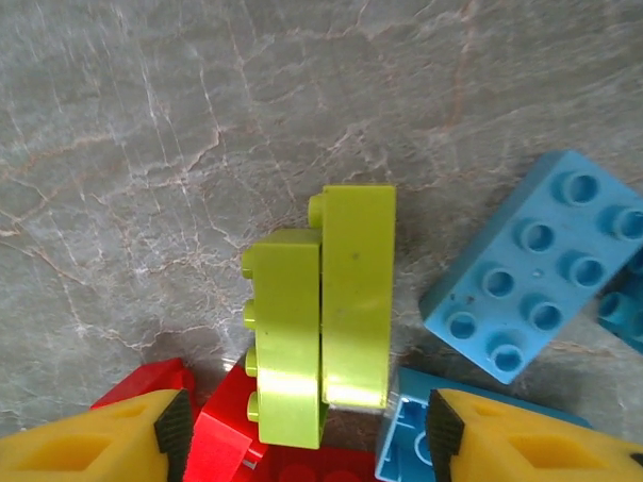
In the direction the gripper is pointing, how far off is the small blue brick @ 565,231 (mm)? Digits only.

36

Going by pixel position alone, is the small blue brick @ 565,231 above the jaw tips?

yes

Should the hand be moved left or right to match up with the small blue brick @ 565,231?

right

